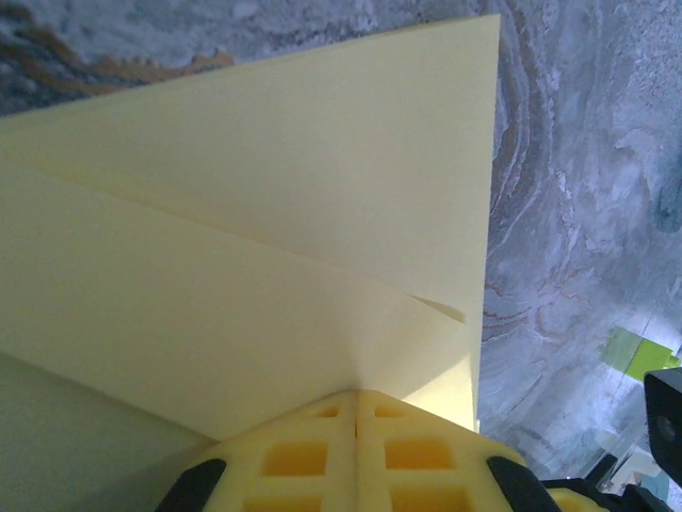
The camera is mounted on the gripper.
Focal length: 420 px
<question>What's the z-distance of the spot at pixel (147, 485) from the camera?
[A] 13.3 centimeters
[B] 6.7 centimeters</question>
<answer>B</answer>
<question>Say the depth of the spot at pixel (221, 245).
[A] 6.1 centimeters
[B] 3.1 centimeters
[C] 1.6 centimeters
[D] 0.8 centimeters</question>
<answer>A</answer>
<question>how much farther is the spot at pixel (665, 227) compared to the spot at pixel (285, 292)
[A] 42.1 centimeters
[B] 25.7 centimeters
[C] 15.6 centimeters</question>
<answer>C</answer>
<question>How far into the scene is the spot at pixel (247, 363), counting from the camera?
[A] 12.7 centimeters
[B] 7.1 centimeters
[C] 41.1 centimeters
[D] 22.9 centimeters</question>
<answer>B</answer>
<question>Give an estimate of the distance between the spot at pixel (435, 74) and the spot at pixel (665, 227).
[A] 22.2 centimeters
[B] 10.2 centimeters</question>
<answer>A</answer>
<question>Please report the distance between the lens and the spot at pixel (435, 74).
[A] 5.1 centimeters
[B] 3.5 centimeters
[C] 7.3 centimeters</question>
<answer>C</answer>
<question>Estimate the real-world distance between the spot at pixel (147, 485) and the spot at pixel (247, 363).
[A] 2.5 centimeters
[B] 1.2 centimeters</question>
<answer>A</answer>
